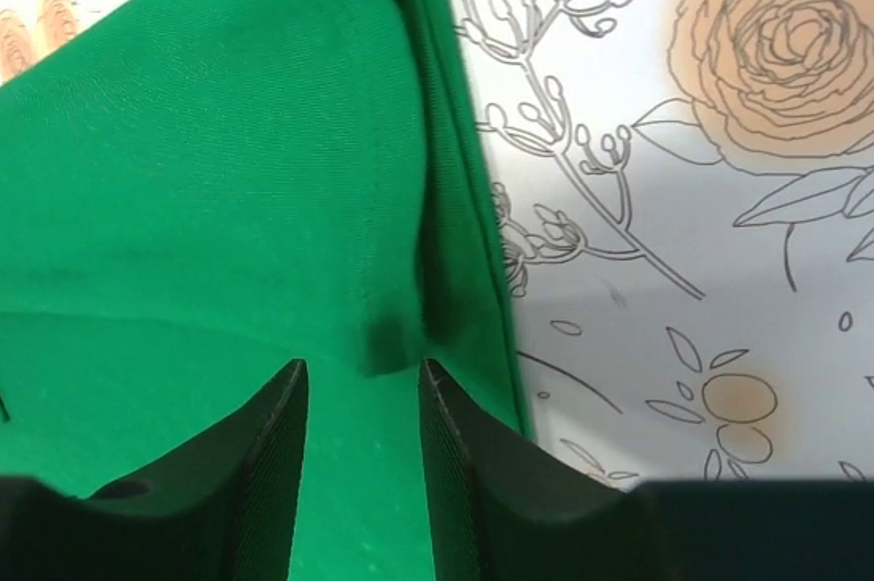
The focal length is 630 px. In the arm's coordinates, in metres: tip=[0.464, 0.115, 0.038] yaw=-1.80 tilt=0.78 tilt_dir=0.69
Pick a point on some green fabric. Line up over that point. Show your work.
Green fabric: pixel (231, 186)
Spot straight below the gripper: (407, 342)
Error right in the picture: about -0.068 m
Error up in the picture: about 0.030 m
Picture right, in the arm's axes = (cos(yaw), sin(yaw)) = (cos(-1.80), sin(-1.80)) = (-0.227, -0.974)
Picture up, in the arm's axes = (-sin(yaw), cos(yaw)) = (0.974, -0.227)
Move = error right * picture right + error up * picture up = -0.068 * (-0.227, -0.974) + 0.030 * (0.974, -0.227) = (0.045, 0.059) m
Target = tip + move = (0.464, 0.115) + (0.045, 0.059) = (0.509, 0.174) m
Distance to move = sqrt(0.045^2 + 0.059^2) = 0.074 m
Lined up already (within 0.02 m)? 0.074 >= 0.02, so no
